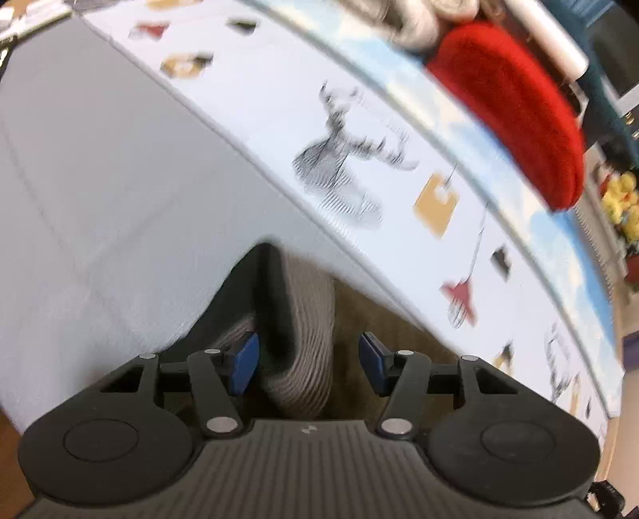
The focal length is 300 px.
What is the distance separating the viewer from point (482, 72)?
0.512 m

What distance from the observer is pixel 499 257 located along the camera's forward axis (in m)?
0.440

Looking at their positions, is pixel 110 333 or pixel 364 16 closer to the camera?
pixel 110 333

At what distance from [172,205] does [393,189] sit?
26.8 centimetres

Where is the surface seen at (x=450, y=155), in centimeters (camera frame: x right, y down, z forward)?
(25.7, -20.4, 47.8)

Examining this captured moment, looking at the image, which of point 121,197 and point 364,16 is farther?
point 364,16

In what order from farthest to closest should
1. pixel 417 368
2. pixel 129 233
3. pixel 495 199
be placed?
pixel 495 199
pixel 129 233
pixel 417 368

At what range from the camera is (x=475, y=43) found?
1.506 feet

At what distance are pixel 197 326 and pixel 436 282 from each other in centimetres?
27.6

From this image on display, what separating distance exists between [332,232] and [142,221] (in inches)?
7.15

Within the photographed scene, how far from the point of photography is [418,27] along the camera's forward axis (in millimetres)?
490

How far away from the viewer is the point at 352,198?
1.074ft

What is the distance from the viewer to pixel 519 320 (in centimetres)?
41.4

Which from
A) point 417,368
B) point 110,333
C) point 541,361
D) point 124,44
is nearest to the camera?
point 417,368

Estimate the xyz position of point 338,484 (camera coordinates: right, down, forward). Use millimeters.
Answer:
(5, 40, 43)

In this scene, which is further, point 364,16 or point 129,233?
point 364,16

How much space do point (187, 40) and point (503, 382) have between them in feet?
1.643

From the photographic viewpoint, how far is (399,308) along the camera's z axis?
303 mm

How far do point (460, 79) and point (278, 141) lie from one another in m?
0.583

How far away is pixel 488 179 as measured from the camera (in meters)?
0.516

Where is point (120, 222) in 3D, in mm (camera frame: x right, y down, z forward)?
(-159, -36, 208)

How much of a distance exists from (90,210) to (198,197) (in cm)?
10.1

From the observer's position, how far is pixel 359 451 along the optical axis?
0.052 meters
